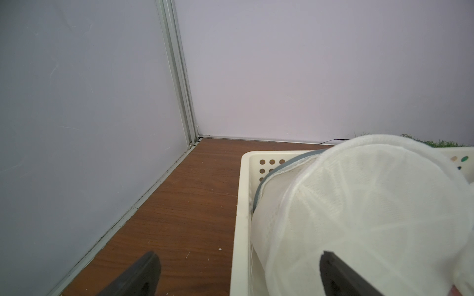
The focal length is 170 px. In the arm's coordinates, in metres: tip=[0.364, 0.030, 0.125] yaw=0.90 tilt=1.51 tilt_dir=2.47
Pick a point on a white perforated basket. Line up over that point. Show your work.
White perforated basket: at (247, 279)
Going straight down, the gripper lands at: (239, 278)
Offset right in the image ≈ 0.006 m
Offset up in the image ≈ -0.001 m
Image right, in the arm's axes = (cos(yaw), sin(yaw)) = (cos(0.90), sin(0.90)) = (0.622, 0.783)
Image up, in the arm's axes = (-sin(yaw), cos(yaw)) = (-0.783, 0.622)
Move = offset right × image right + offset up × image up = 0.006 × (0.622, 0.783) + (-0.001) × (-0.783, 0.622) = (0.005, 0.004) m
Goal = tip + move = (0.364, 0.030) + (0.005, 0.004) = (0.369, 0.034) m
Distance to move = √(0.005² + 0.004²) = 0.006 m
Lined up already (within 0.02 m)? 0.006 < 0.02, so yes
